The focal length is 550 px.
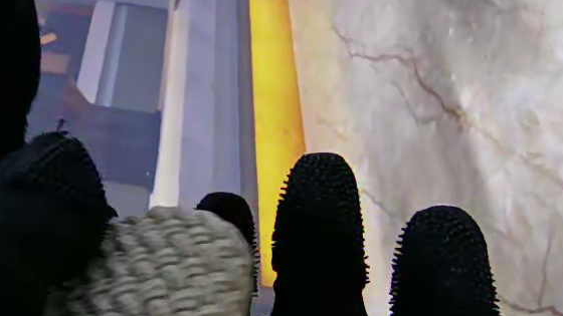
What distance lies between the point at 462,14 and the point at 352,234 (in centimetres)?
25.5

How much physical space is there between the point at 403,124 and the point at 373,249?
0.10 m

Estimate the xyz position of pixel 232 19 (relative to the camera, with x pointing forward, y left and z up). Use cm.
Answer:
(77.4, 7.0, 18.8)

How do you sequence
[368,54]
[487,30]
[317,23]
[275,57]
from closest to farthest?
[487,30], [368,54], [317,23], [275,57]

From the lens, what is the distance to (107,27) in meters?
0.70

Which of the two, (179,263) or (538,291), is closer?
(179,263)

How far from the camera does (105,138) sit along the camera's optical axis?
57.8 centimetres

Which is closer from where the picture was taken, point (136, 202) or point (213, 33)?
point (136, 202)

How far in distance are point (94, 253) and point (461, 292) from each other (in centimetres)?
7.1

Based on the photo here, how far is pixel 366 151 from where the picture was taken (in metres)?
0.47

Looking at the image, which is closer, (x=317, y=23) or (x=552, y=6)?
(x=552, y=6)

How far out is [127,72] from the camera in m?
0.65

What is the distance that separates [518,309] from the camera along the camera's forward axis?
0.27 metres

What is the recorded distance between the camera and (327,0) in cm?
63.4

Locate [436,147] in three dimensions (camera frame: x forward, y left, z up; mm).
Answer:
(359, -91, 5)

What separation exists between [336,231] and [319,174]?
0.02 metres

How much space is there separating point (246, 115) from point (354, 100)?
0.18m

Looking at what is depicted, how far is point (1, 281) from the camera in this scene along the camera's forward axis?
0.207 ft

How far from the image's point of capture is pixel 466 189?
0.32 metres

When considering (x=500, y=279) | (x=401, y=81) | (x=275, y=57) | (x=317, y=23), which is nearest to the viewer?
(x=500, y=279)

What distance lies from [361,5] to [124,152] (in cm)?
27.2

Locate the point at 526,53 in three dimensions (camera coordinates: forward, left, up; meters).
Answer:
(0.284, -0.110, 0.047)

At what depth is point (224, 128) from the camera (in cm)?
63.9
